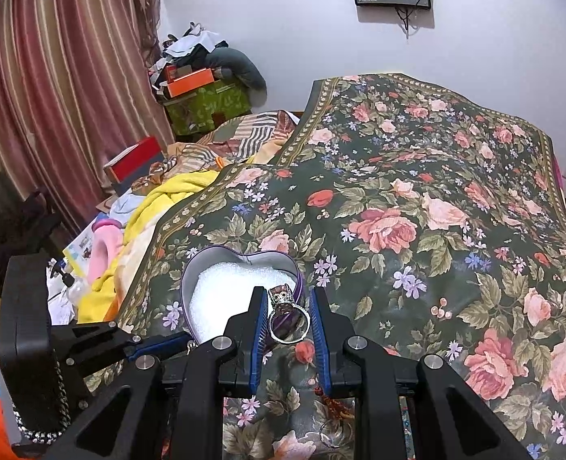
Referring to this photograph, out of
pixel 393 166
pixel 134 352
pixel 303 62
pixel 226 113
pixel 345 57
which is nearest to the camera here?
pixel 134 352

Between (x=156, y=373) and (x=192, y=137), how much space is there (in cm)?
177.9

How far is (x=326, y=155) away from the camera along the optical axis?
19.21 inches

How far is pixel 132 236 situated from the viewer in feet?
1.401

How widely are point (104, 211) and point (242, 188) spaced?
1013mm

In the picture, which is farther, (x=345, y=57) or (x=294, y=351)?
(x=345, y=57)

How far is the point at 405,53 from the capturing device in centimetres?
97.3

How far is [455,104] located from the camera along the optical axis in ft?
1.653

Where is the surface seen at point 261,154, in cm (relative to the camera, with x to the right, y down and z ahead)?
(-5.2, -17.7, 57.2)

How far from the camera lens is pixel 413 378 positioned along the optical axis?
2.42 inches

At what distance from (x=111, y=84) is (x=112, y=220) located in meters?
1.354

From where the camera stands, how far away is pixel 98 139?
1255mm

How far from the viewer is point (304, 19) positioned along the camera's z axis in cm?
108.3

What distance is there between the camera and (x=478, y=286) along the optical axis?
0.506 ft

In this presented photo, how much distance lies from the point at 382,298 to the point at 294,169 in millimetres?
216

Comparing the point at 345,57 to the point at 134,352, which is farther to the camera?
the point at 345,57

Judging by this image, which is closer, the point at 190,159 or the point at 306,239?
the point at 306,239

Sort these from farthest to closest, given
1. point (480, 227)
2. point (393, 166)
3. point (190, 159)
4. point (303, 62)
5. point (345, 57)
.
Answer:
point (303, 62), point (345, 57), point (190, 159), point (393, 166), point (480, 227)

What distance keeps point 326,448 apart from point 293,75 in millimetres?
1715

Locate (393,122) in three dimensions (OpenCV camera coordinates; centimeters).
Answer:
(27.2, -26.5, 53.6)

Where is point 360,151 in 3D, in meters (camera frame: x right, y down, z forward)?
(0.162, -0.165, 0.493)

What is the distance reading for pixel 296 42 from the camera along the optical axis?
121.8 centimetres

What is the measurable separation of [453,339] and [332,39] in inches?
60.33
